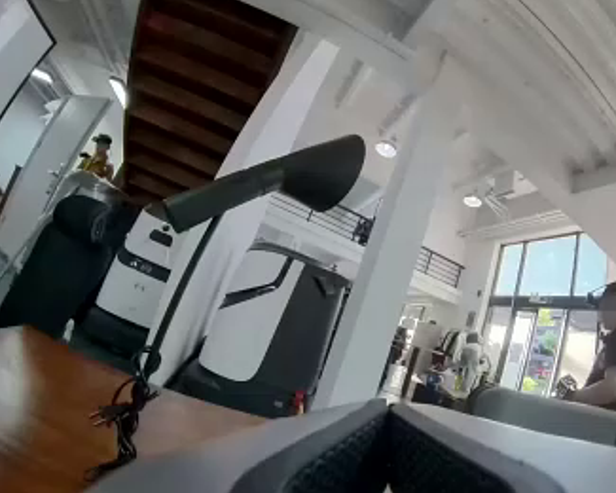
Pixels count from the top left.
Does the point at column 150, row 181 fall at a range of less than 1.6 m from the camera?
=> no
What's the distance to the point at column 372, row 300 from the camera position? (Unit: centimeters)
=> 126.2 cm
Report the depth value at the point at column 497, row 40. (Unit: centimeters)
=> 129.5 cm
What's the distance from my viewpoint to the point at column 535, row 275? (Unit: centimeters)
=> 543.1 cm
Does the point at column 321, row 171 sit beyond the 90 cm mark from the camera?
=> no
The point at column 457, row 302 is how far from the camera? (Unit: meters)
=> 6.735 m
